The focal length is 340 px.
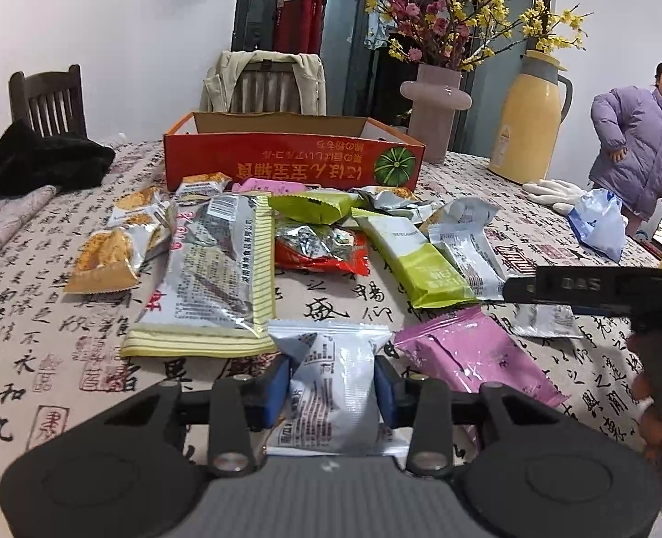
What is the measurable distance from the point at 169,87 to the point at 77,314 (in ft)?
5.79

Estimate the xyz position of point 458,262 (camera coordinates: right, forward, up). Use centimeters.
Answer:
(10.0, 25.5, 0.5)

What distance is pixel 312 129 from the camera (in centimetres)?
56.8

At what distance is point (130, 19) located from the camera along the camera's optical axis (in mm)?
1143

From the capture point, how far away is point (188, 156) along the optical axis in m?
0.34

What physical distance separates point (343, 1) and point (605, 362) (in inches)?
92.10

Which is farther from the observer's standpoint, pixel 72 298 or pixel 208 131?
pixel 208 131

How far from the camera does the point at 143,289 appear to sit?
212mm

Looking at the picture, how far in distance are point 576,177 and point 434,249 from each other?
9.275ft

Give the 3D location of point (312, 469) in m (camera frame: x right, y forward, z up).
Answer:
(-0.004, 0.057, -0.038)

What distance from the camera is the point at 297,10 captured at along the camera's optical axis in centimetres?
113.6

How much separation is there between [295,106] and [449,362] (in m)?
1.34

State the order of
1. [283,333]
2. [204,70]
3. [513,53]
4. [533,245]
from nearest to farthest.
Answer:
[283,333], [533,245], [204,70], [513,53]

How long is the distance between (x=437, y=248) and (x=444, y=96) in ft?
1.43

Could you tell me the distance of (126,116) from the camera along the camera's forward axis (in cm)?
142.0

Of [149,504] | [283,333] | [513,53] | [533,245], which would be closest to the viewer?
[149,504]

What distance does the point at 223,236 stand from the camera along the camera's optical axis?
22.1 cm

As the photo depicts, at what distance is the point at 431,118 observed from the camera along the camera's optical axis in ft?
1.97

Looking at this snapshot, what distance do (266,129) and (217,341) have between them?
479 mm

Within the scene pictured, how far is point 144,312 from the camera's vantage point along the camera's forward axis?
0.545ft

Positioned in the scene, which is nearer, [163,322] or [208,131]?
[163,322]

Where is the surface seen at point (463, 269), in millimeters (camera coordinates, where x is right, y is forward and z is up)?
(101, 248, 0)

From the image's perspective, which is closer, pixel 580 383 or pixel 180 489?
pixel 180 489
